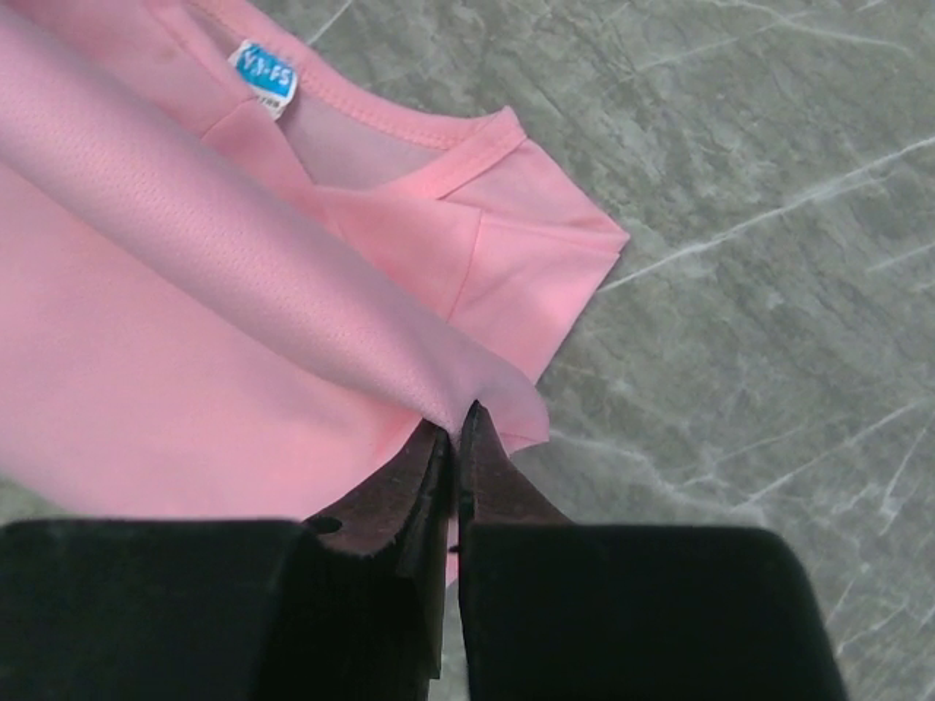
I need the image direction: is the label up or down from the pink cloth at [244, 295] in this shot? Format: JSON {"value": "up"}
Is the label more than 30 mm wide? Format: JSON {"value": false}
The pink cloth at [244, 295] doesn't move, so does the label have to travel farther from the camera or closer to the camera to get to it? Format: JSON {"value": "closer"}
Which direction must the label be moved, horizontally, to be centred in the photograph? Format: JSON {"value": "right"}
